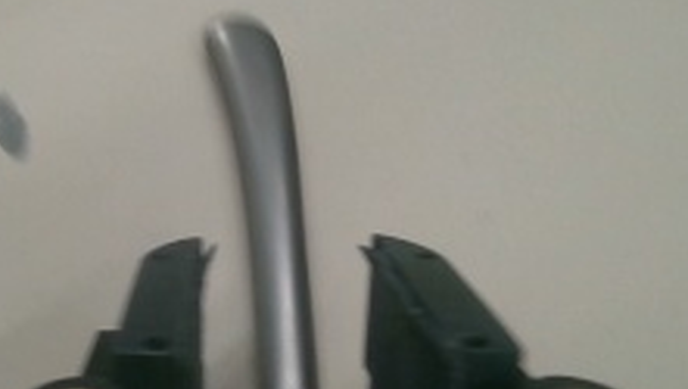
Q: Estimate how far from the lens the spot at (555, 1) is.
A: 8.3 inches
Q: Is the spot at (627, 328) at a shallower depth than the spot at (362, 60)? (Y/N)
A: Y
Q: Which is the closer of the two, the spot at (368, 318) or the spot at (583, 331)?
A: The spot at (368, 318)
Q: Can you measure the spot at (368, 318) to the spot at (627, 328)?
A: 2.9 inches
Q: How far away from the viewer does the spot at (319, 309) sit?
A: 5.4 inches
